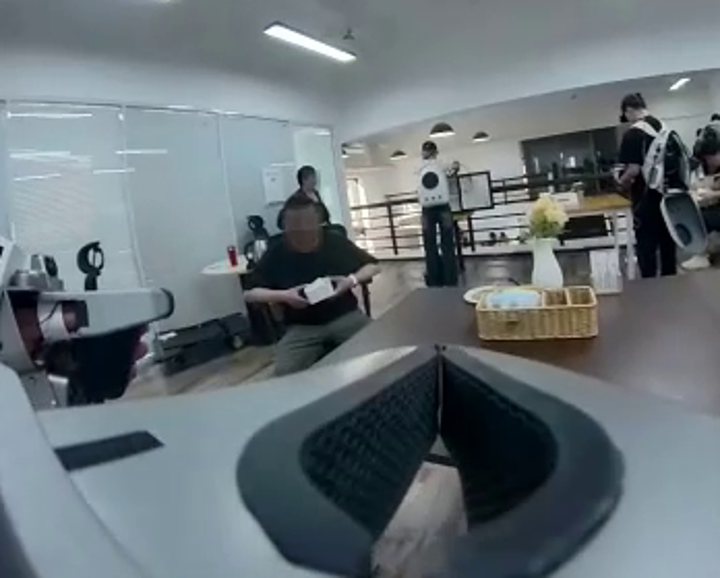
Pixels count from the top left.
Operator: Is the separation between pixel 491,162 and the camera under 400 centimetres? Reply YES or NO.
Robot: NO.
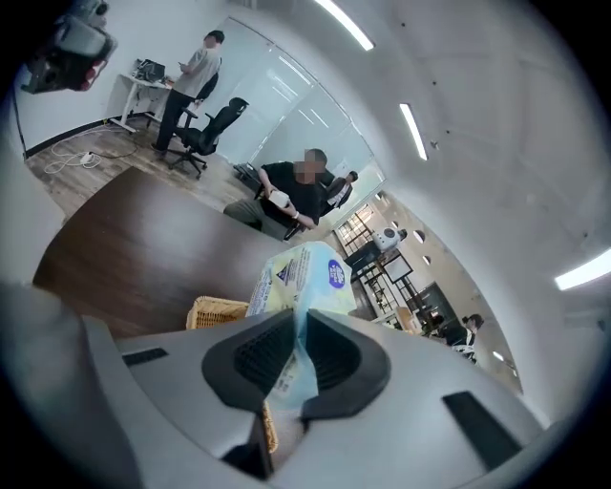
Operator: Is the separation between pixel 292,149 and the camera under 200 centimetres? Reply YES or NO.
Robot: NO.
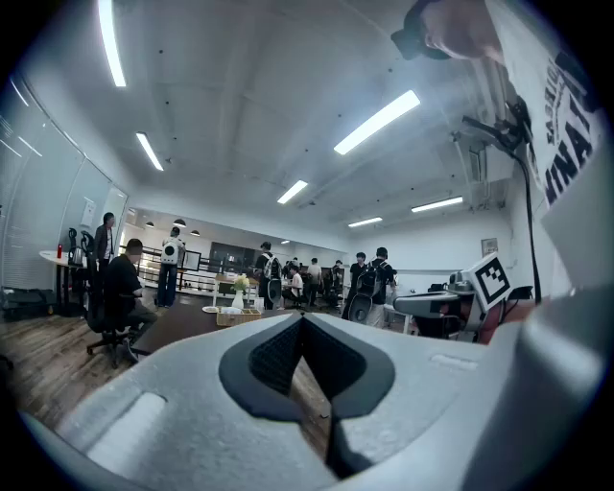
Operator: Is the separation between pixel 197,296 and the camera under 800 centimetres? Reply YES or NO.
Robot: YES.
